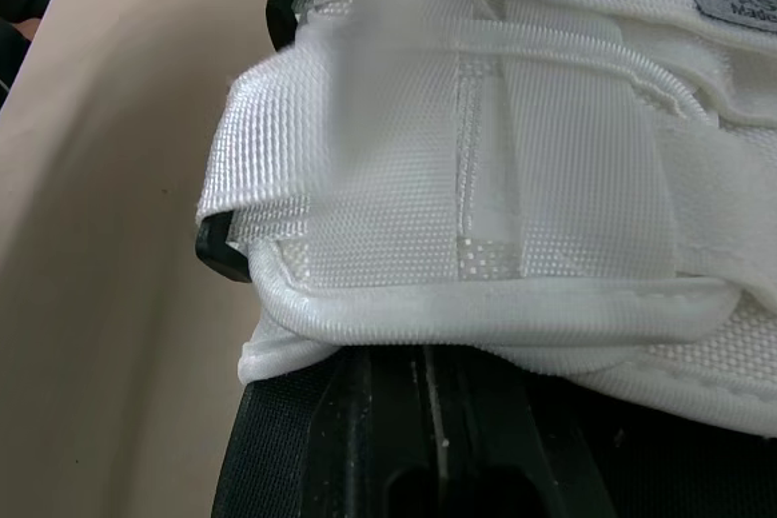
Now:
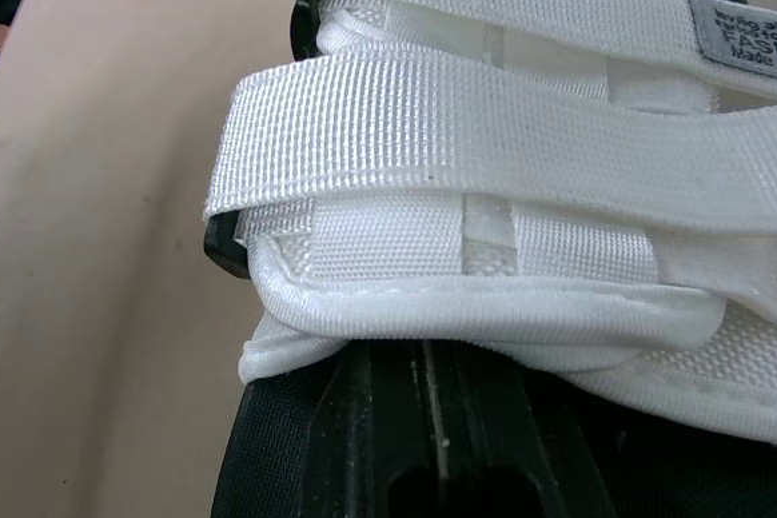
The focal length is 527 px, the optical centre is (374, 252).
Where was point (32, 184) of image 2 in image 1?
[59, 171]
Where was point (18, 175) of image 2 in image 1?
[45, 162]
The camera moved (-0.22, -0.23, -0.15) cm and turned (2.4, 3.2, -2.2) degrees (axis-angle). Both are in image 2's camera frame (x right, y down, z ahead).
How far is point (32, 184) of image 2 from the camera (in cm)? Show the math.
In image 1: (59, 171)
Lens distortion: small
With the camera's turn undone = (59, 171) rotated by (-2.4, -3.2, 2.2) degrees = (23, 178)
Parallax in x = 23 - 32 = -9 px, too small to triangulate
Estimated depth: about 18.9 cm
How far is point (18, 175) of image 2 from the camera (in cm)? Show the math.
In image 1: (45, 162)
Lens distortion: small
With the camera's turn undone = (45, 162) rotated by (-2.4, -3.2, 2.2) degrees = (9, 168)
Parallax in x = 9 - 18 = -9 px, too small to triangulate
Estimated depth: about 19.4 cm
